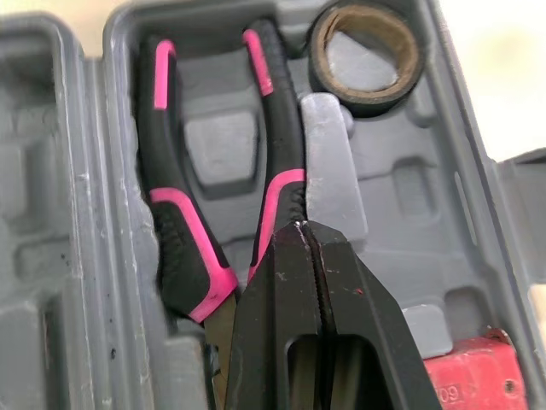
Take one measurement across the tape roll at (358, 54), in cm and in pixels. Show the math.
True span ≈ 4.1 cm
Endpoints: (314, 26), (411, 88)
Apparent span = √((411 − 314)² + (88 − 26)²) = 115 px
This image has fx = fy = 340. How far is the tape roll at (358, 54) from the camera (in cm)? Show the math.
Distance = focal length × true span ÷ apparent span = 340 × 4.1 ÷ 115 = 12.1 cm
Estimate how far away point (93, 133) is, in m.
0.108
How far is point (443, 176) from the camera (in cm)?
11.5
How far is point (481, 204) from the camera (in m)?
0.108
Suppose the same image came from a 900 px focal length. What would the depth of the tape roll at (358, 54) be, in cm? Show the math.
Distance = focal length × true span ÷ apparent span = 900 × 4.1 ÷ 115 = 32.1 cm
